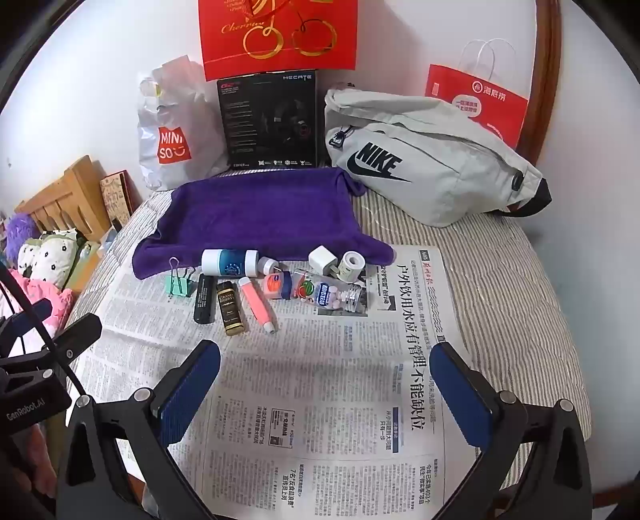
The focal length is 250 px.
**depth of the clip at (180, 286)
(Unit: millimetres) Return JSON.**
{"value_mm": 300}

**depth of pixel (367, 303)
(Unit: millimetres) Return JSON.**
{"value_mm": 301}

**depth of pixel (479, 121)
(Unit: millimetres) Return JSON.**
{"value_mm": 374}

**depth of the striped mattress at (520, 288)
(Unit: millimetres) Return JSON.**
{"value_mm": 312}

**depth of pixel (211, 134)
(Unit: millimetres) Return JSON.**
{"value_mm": 438}

